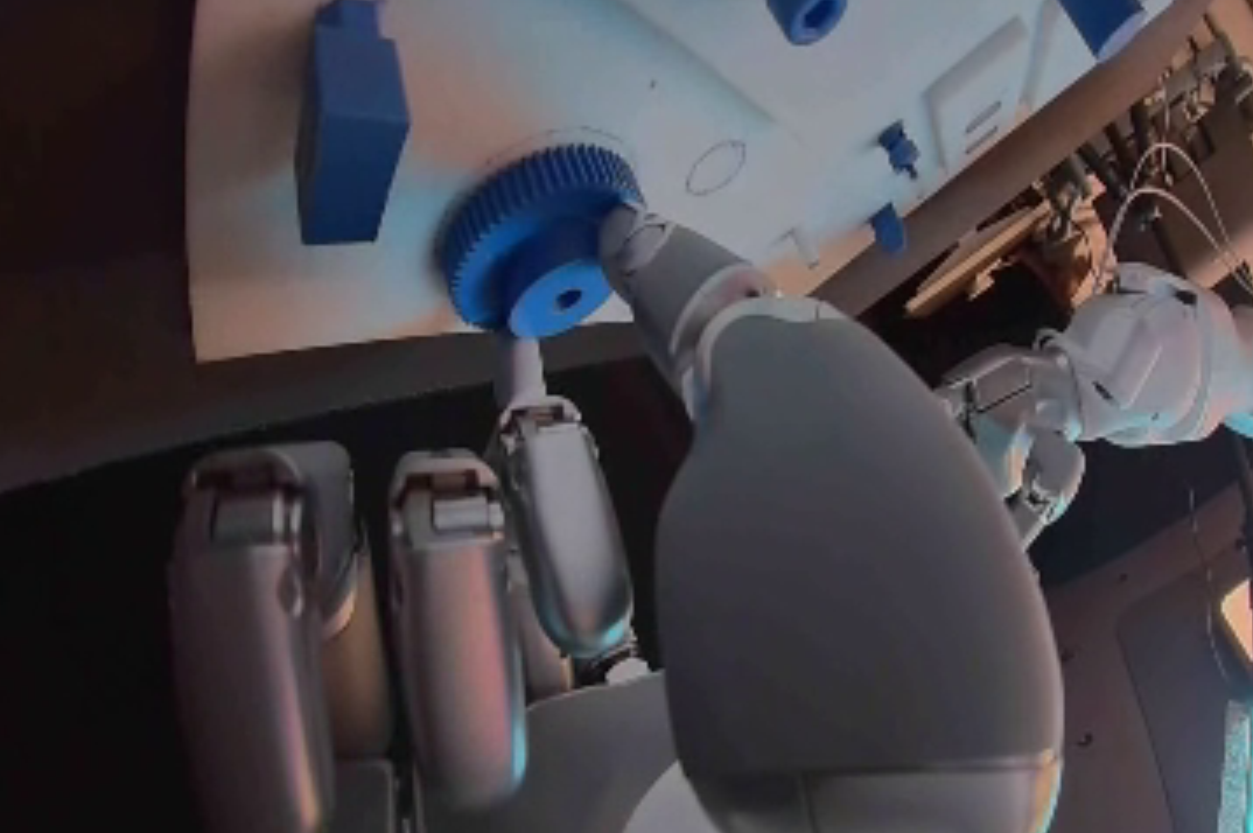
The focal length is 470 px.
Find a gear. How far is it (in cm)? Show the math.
Position in the image: (544, 243)
Edge pixels: (506, 165), (581, 316)
Apparent size = √((581 - 506)² + (316 - 165)²) = 169 px
True size ≈ 4.6 cm
Distance from the camera = focal length · true size / apparent size = 470 · 4.6 / 169 = 12.8 cm
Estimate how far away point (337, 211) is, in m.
0.057
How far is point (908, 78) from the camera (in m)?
0.151
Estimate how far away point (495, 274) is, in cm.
12.2
